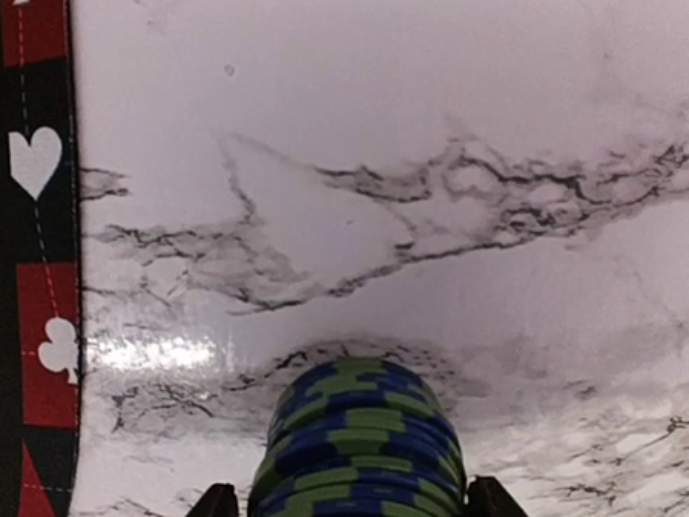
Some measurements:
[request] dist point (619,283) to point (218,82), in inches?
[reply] Just about 3.8 in.
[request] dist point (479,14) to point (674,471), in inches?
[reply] Just about 5.5 in.
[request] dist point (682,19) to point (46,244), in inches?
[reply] Just about 5.8 in.
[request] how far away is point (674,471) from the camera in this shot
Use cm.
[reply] That's 13.1 cm.
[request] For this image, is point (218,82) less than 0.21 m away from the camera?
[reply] yes
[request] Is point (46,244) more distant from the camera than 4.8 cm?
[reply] yes
